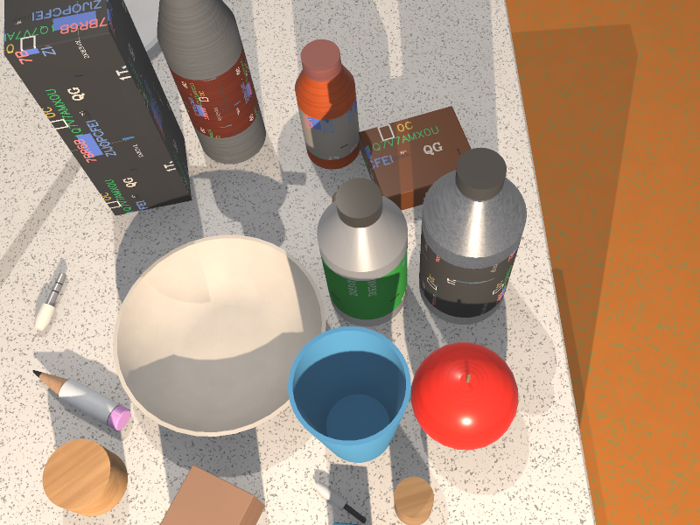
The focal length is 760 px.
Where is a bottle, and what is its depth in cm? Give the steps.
Location: (364, 254)
Opposite edges: (320, 252), (407, 252)
Size in pixels = 407 - 320 = 87 px
True size: about 6.0 cm
Depth = focal length * true size / size in pixels = 760 * 6.0 / 87 = 52.4 cm
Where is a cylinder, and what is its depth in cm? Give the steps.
Location: (413, 500)
Opposite edges: (394, 500), (433, 500)
Size in pixels = 433 - 394 = 39 px
True size: about 2.6 cm
Depth = focal length * true size / size in pixels = 760 * 2.6 / 39 = 50.7 cm
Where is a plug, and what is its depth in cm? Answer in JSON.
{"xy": [338, 500], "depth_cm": 53.9}
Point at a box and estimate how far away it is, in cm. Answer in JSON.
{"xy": [101, 97], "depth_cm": 52.9}
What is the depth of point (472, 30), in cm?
73.0
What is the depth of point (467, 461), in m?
0.553
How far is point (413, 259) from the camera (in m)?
0.627
